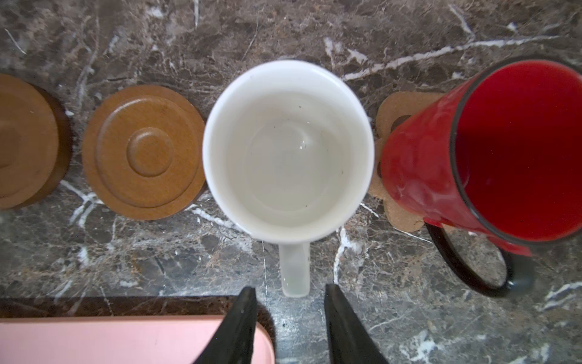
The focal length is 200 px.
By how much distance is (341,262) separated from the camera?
190 millimetres

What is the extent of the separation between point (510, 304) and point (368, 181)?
0.227 metres

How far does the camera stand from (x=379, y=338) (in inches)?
7.48

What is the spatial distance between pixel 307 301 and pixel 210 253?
0.323 feet

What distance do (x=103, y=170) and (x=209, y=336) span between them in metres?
0.165

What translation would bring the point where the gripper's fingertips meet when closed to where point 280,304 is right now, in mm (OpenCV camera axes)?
(-9, 57, 94)

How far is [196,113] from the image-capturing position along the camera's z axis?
177mm

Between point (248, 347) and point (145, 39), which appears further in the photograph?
point (145, 39)

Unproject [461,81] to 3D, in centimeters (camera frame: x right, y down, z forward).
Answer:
(16.3, -8.9, 19.6)

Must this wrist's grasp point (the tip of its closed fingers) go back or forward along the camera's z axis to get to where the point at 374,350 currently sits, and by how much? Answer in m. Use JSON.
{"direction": "back", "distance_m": 0.036}

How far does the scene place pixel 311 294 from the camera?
18.9 cm

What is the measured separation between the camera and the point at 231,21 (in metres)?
0.191

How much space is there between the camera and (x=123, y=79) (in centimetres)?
18.7

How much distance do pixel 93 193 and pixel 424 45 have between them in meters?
0.335

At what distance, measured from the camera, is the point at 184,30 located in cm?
18.9

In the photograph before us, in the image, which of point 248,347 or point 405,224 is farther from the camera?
point 405,224

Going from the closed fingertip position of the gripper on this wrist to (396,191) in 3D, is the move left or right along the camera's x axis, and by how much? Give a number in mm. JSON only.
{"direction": "right", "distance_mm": 85}

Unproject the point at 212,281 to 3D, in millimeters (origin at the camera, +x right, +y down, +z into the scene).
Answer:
(-72, 86, 187)

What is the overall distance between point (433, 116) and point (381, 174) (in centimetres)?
7.3

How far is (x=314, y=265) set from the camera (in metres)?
0.189

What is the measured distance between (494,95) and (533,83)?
1.5 centimetres

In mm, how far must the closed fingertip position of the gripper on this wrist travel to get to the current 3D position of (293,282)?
13

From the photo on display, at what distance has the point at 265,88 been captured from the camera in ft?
0.351

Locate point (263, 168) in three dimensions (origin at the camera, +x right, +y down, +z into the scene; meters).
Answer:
(-0.024, -0.010, 0.182)

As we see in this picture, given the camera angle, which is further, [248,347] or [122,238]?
[122,238]
